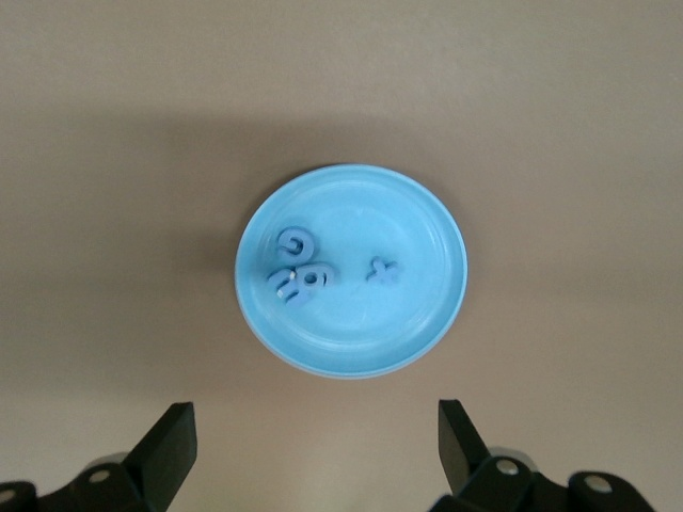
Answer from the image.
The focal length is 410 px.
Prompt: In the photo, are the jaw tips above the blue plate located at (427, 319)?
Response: no

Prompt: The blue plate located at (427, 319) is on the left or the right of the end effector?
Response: right

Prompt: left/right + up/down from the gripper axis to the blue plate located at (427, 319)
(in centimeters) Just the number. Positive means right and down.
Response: (9.0, 2.2)

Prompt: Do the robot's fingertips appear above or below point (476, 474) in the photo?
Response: above

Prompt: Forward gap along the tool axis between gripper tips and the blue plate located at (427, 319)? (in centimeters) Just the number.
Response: 21.5

